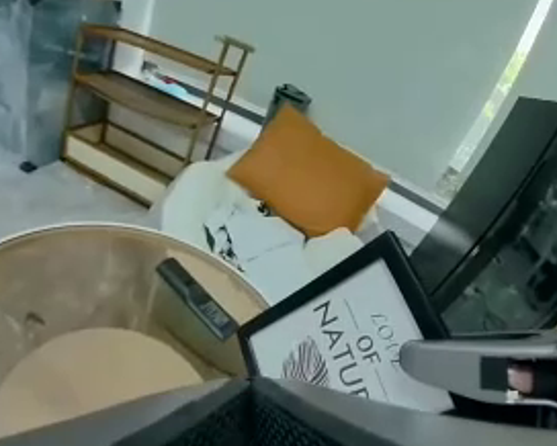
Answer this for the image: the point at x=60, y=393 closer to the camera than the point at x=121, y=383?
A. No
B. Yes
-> B
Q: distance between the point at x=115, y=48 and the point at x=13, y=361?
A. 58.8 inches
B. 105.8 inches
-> A
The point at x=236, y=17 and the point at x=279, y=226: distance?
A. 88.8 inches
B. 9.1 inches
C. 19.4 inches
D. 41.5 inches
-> D
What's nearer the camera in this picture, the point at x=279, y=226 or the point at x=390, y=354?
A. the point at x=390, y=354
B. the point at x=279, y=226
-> A
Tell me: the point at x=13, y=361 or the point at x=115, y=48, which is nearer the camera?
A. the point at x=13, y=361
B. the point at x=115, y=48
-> A
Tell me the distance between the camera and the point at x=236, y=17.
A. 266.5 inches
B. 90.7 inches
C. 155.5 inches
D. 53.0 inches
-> D
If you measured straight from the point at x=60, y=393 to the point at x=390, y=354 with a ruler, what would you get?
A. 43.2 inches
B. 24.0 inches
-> B
